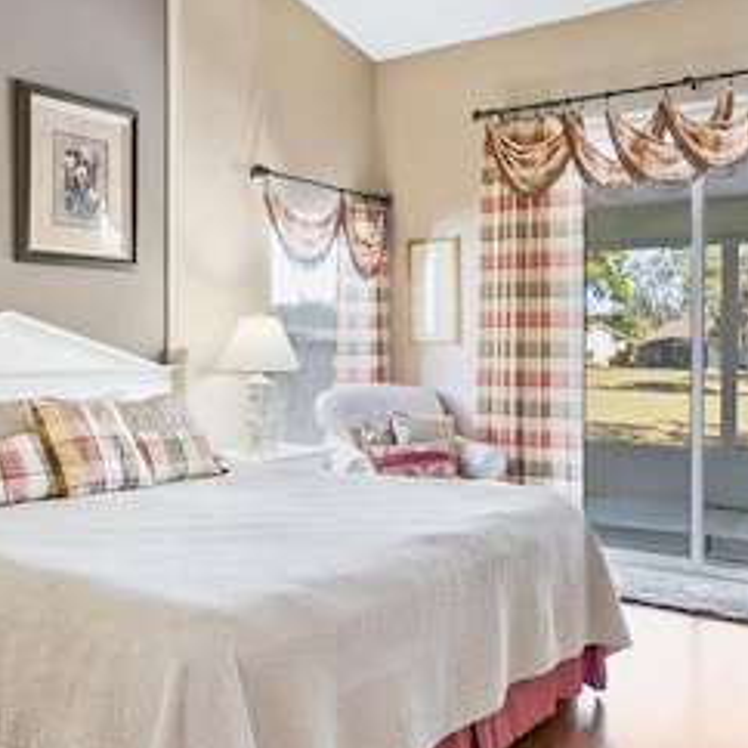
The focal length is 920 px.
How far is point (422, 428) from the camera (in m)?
5.033
